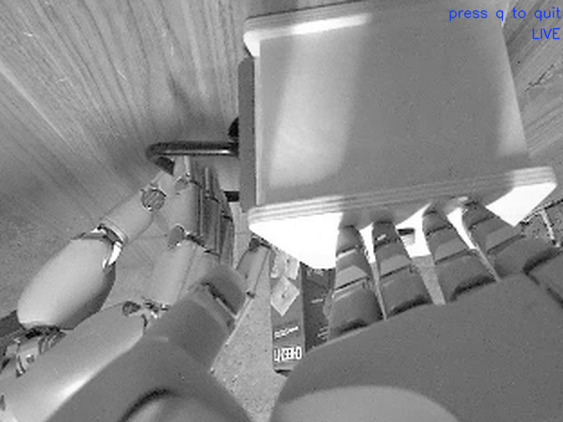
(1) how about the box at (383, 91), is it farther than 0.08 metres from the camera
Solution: Yes
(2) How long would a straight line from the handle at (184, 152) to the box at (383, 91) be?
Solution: About 0.138 metres
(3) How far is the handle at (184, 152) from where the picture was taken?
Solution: About 0.275 metres
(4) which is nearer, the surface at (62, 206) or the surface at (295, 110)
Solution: The surface at (295, 110)
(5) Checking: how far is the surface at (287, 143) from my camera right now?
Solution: About 0.194 metres
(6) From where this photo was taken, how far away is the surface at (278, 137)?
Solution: About 0.196 metres
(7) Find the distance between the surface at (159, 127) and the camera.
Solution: About 0.351 metres
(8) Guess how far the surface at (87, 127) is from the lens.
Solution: About 0.356 metres
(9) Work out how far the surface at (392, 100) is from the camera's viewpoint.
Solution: About 0.186 metres
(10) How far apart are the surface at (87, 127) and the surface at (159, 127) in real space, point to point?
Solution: About 0.052 metres
